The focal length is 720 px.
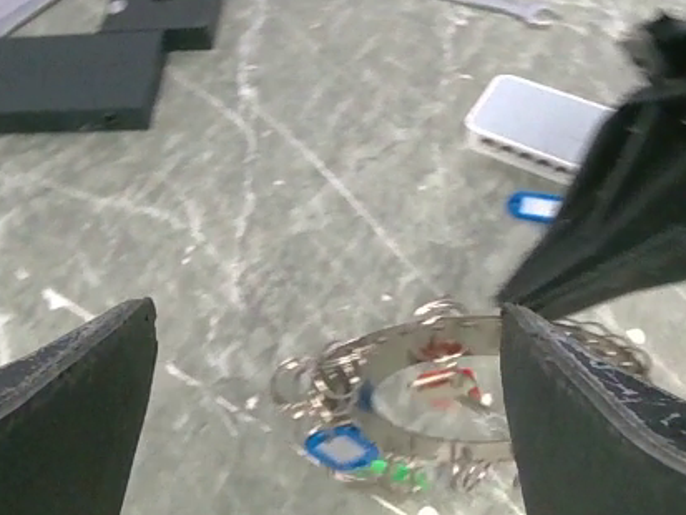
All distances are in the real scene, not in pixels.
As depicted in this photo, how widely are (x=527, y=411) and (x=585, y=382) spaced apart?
28 mm

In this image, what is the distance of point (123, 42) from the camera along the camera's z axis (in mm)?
618

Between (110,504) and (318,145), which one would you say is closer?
(110,504)

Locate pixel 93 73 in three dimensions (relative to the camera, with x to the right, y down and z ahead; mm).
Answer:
(-208, -154, 597)

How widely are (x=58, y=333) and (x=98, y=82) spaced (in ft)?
0.73

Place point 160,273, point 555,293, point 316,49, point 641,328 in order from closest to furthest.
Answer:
point 555,293, point 641,328, point 160,273, point 316,49

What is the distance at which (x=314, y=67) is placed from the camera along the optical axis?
62.1cm

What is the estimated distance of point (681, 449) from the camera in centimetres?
7.6

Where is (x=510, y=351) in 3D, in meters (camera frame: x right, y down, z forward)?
(0.032, 0.018, 0.138)

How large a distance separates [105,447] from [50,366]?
0.071 feet

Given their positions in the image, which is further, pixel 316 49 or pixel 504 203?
pixel 316 49

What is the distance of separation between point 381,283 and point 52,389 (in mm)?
394

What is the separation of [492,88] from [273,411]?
300 millimetres

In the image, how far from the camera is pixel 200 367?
1.508ft

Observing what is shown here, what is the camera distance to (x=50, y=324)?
487 mm

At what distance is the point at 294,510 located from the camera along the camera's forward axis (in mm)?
405

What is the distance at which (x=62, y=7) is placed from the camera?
696 millimetres

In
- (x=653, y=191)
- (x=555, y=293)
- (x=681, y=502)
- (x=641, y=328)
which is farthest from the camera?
(x=641, y=328)

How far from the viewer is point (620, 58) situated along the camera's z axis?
602 millimetres

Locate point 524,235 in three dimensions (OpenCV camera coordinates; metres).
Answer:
(0.127, -0.016, 0.502)

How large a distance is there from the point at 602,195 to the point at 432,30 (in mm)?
450

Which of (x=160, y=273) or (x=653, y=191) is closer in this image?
(x=653, y=191)

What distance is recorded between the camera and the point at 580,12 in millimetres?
642
